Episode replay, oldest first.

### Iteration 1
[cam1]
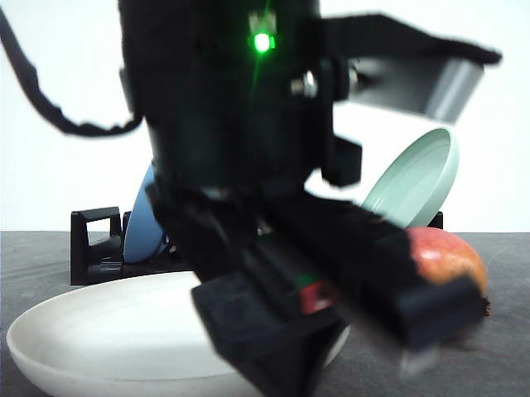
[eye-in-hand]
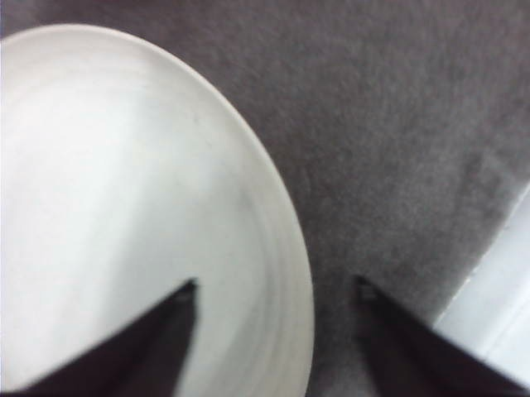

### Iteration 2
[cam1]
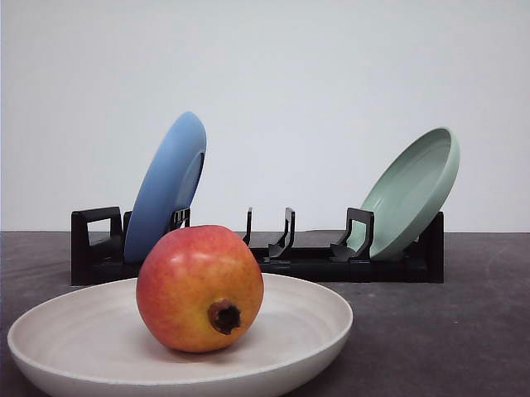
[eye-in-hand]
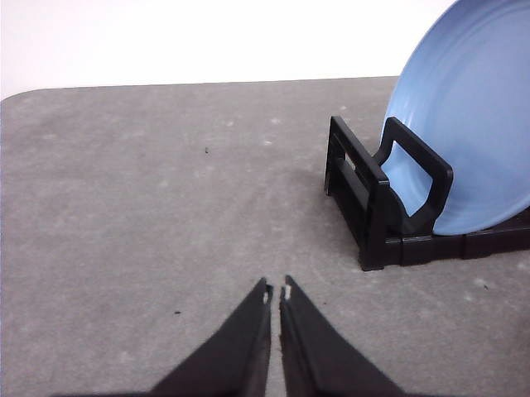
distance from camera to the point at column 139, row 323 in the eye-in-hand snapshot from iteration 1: 92 millimeters
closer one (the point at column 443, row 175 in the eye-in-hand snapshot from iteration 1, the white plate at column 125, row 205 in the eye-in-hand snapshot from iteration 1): the point at column 443, row 175 in the eye-in-hand snapshot from iteration 1
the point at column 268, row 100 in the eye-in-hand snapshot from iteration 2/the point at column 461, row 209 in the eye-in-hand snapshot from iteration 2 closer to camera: the point at column 461, row 209 in the eye-in-hand snapshot from iteration 2
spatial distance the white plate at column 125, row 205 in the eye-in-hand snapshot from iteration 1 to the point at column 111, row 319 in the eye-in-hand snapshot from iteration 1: 53 millimeters
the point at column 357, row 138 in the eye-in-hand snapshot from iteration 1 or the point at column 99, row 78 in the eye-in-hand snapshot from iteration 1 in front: the point at column 357, row 138 in the eye-in-hand snapshot from iteration 1
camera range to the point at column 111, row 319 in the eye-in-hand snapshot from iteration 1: 173 millimeters
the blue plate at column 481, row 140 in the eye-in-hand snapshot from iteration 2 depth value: 296 millimeters
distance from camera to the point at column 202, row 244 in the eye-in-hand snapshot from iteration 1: 154 millimeters
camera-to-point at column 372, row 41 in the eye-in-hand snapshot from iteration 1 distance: 130 millimeters
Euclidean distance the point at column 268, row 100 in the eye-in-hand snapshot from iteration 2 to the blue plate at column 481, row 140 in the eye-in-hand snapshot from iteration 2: 379 millimeters
